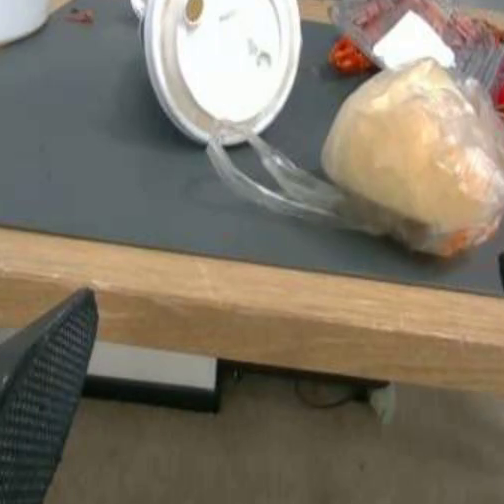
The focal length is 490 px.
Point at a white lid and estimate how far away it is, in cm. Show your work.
Pixel: (223, 28)
Edge pixels: (144, 44), (298, 16)
Size in pixels = sqrt((298 - 144)**2 + (44 - 16)**2) = 157 px
True size ~ 8.7 cm
Depth = focal length * true size / size in pixels = 490 * 8.7 / 157 = 27.2 cm
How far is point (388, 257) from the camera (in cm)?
22.2
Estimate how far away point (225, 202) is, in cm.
24.3
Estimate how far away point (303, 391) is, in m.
1.19
